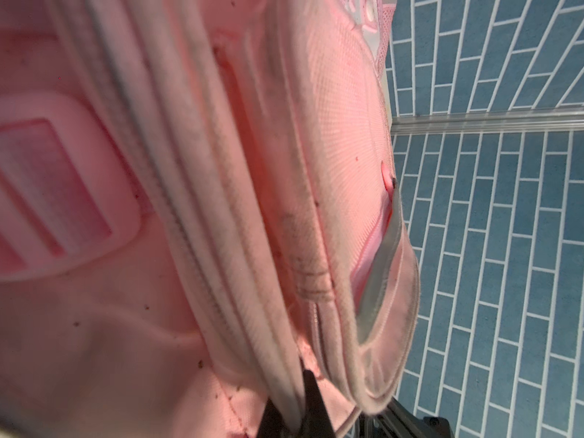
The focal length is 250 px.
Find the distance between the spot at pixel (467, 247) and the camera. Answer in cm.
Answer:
~59.2 cm
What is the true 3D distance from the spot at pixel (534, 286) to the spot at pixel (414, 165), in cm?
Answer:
~37.8 cm
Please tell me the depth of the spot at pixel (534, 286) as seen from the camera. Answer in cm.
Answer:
~51.4 cm
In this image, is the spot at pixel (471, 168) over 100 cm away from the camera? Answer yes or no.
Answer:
no
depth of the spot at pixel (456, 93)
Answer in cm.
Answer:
~60.1 cm
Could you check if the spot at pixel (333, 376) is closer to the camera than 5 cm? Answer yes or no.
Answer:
no
